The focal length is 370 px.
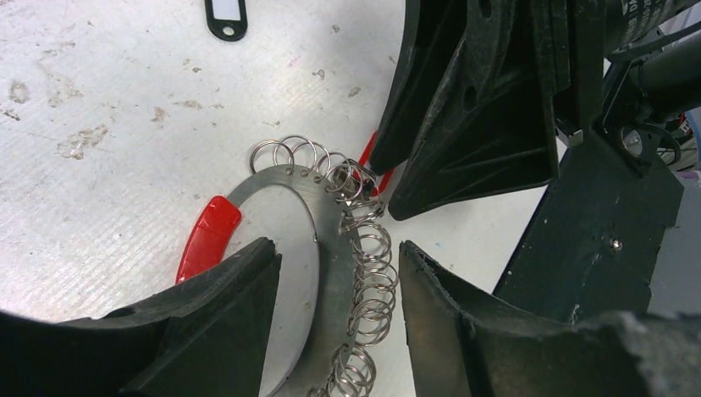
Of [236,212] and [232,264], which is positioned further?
[236,212]

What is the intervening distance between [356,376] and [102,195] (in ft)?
0.501

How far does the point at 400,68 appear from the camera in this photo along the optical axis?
0.182 m

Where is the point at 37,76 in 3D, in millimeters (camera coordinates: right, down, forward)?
(-142, -55, 165)

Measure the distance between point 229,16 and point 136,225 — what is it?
0.126 meters

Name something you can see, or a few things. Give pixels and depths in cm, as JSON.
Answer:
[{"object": "black mounting plate", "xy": [601, 242], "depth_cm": 29.7}]

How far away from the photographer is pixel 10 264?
0.479 ft

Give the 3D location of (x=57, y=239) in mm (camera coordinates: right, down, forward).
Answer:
(-125, 18, 154)

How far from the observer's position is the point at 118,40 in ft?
0.599

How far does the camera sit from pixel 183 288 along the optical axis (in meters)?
0.091

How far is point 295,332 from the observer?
0.185 m

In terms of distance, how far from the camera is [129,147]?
0.173 metres

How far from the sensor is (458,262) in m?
0.237

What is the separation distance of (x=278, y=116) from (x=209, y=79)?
0.133 feet

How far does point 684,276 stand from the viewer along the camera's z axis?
333mm

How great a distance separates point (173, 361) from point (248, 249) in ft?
0.212

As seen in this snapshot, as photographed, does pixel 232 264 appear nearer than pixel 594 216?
Yes

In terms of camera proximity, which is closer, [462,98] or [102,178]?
[462,98]
